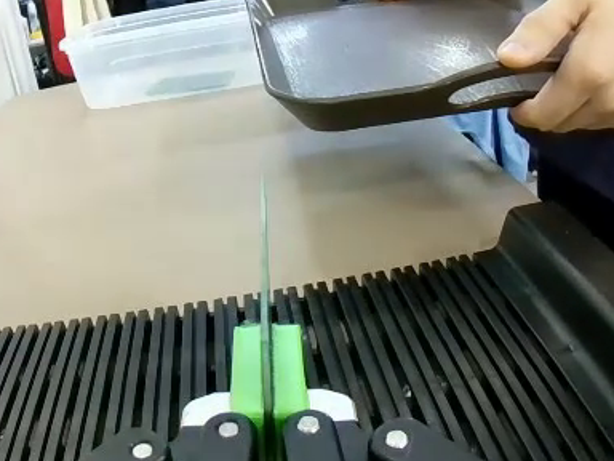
The z-distance from the camera to the spot at pixel 462,7 is 0.54 m.
In camera coordinates, the spot at pixel 112,197 has a depth of 0.48 m.
distance from the spot at pixel 456,191 to the spot at pixel 199,53 is roughly 0.42 m
The segment joining the spot at pixel 462,7 and the spot at pixel 8,186 has a length of 0.50 m.
